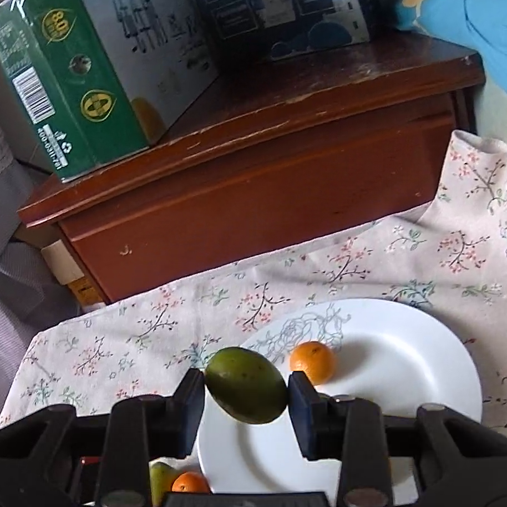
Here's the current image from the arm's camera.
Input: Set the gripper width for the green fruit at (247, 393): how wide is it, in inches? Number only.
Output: 1.2
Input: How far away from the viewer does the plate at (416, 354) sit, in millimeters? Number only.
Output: 280
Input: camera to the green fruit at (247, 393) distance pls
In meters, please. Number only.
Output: 0.136
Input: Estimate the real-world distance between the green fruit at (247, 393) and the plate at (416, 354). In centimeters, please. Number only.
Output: 19.1
